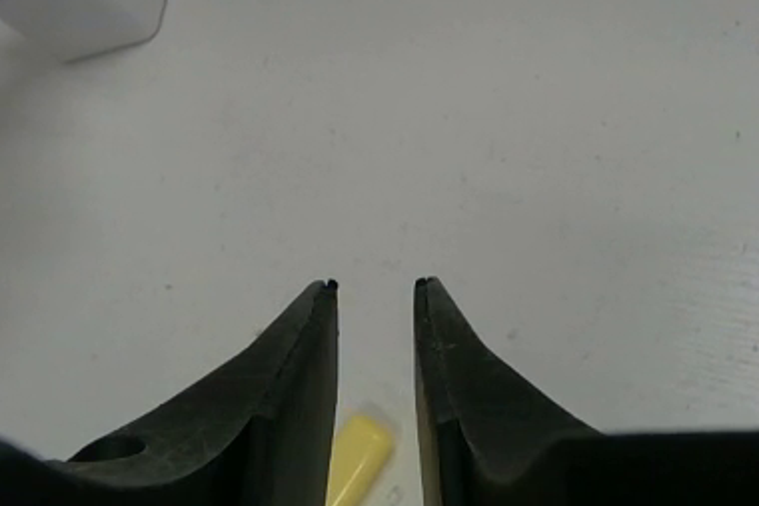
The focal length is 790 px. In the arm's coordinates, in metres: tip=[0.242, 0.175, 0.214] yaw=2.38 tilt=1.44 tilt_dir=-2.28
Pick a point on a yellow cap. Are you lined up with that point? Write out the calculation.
Yellow cap: pixel (362, 447)
Going straight down, the gripper lands at: (595, 489)
Offset right in the picture ≈ -0.091 m
Offset up in the picture ≈ 0.023 m
Picture right, in the arm's axes = (cos(yaw), sin(yaw)) = (cos(2.38), sin(2.38)) = (-0.724, 0.690)
Picture up, in the arm's axes = (-sin(yaw), cos(yaw)) = (-0.690, -0.724)
Move = offset right × picture right + offset up × picture up = -0.091 × (-0.724, 0.690) + 0.023 × (-0.690, -0.724) = (0.050, -0.079) m
Target = tip + move = (0.242, 0.175) + (0.050, -0.079) = (0.292, 0.096) m
Distance to move = √(0.050² + (-0.079)²) = 0.093 m
Lined up (within 0.02 m)? 0.093 ≥ 0.02, so no
